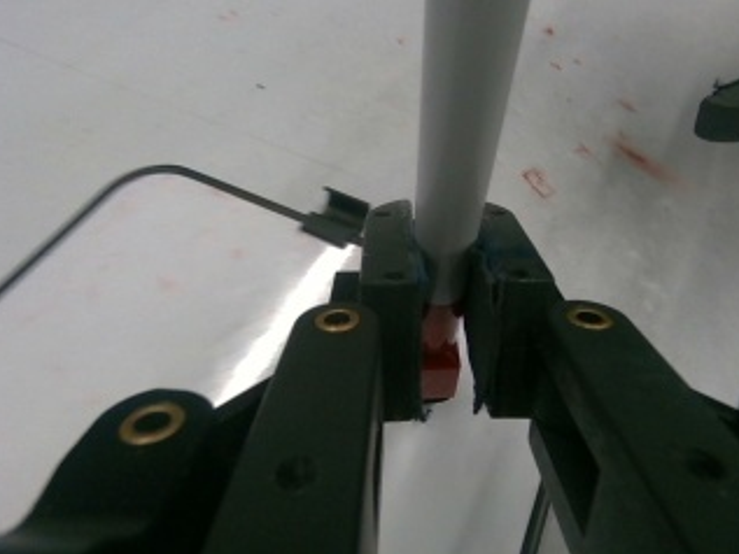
Camera distance of pixel column 173, row 324 (cm)? Number only.
Answer: 14.8
Relative to the camera, is pixel column 71, row 233 nearer than pixel column 376, row 385? Return a boolean.
Answer: false
So how far is pixel column 173, row 324 from pixel column 71, row 233 (cm)? Number only.
Answer: 5.1
Which is nearer to the camera, would you say: pixel column 169, row 280 or pixel column 29, row 448?
Answer: pixel column 29, row 448
the camera and pixel column 64, row 436 more than 6 centimeters apart? Return a boolean.
Answer: true
What's the distance between pixel column 29, row 448 and pixel column 169, row 280 (cm)? Number only.
Answer: 5.4
How far does pixel column 152, row 310 lie from the point of view of this shot (cm)? Number only.
Answer: 15.0
